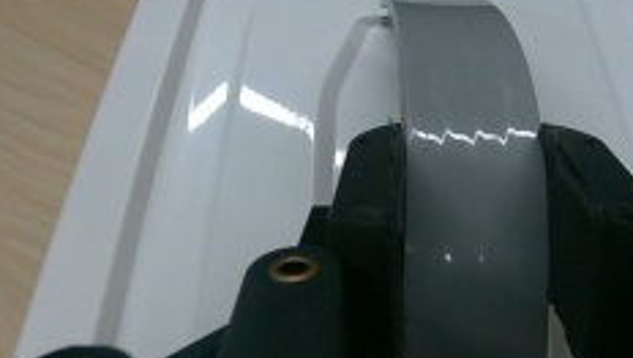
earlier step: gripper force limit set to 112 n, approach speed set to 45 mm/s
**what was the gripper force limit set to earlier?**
112 n

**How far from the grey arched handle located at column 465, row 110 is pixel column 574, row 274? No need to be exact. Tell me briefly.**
0.04 metres

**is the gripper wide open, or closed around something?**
closed around something

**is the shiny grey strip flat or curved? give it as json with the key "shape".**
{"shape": "curved"}

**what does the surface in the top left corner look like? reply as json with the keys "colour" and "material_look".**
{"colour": "light brown", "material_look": "wood"}

